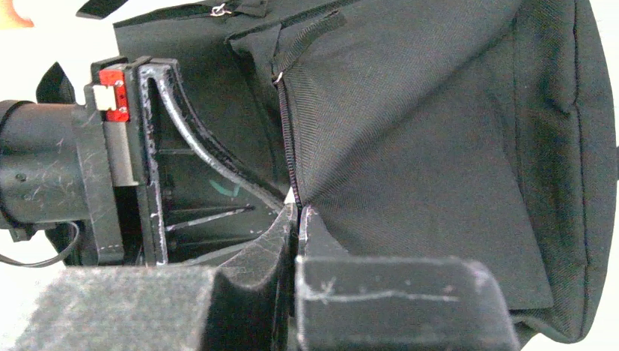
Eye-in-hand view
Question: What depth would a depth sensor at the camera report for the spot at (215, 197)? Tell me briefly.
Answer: Roughly 17.8 cm from the viewpoint.

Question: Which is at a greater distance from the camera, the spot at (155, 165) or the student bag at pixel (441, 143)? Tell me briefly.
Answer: Farther: the student bag at pixel (441, 143)

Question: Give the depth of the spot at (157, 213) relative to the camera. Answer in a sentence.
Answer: I'd estimate 15.3 cm.

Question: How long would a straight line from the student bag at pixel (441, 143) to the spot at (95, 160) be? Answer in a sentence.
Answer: That's roughly 21.3 cm.

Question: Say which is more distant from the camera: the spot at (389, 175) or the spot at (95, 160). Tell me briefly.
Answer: The spot at (389, 175).

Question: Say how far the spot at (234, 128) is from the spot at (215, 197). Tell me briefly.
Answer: Straight line: 10.7 cm.

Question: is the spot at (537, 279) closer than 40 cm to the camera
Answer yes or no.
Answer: yes

